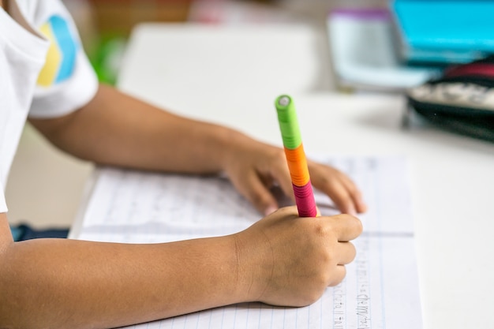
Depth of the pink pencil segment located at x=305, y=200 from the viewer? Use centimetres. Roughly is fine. 74
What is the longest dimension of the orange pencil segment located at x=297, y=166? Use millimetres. 25
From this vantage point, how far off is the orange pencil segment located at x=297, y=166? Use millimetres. 695
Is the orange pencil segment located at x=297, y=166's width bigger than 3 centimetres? No
